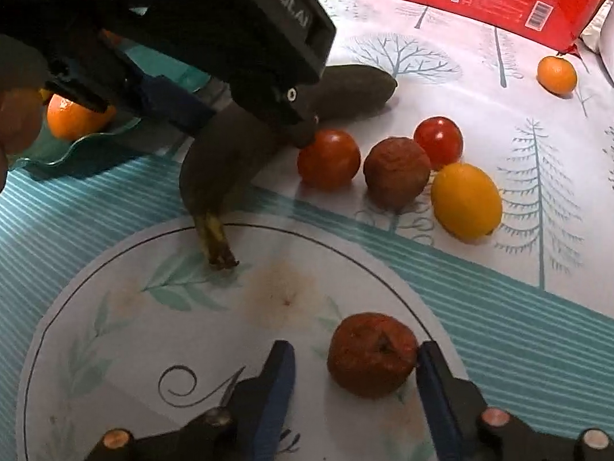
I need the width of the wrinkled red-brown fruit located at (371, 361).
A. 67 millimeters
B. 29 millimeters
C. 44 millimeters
B
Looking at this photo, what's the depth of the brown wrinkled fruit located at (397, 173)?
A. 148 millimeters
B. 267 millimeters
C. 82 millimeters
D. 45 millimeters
A
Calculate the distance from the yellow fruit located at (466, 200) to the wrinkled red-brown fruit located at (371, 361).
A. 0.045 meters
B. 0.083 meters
B
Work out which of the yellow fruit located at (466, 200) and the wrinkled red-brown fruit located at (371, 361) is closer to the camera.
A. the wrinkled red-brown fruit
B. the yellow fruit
A
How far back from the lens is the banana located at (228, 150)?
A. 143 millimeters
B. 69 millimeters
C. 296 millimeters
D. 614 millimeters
A
